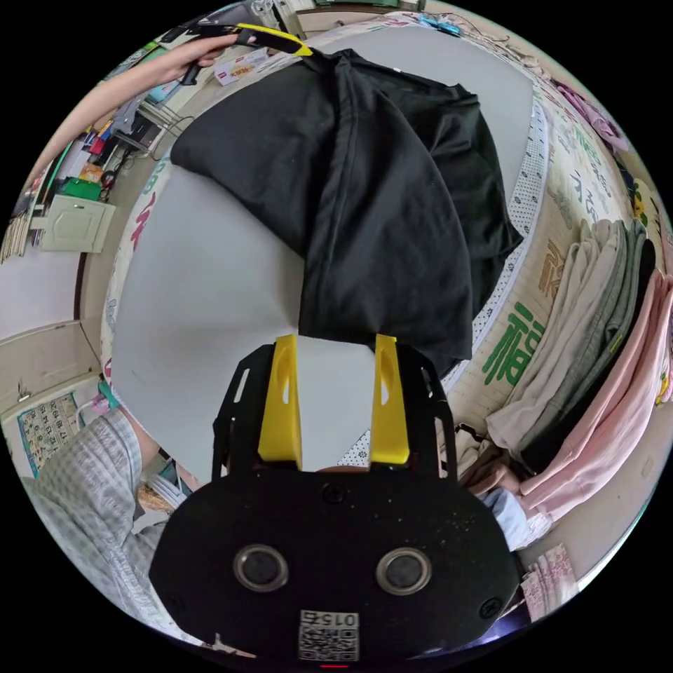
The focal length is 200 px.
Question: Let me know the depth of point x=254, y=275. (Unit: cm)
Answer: Its depth is about 19.7 cm.

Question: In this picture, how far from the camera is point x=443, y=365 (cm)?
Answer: 19.2 cm from the camera.

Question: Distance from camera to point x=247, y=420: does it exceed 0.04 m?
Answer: Yes

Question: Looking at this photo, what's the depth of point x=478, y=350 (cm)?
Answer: 19.5 cm.

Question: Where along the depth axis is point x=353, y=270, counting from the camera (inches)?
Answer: I'd estimate 6.8 in.

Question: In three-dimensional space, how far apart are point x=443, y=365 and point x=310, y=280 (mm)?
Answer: I get 160 mm.

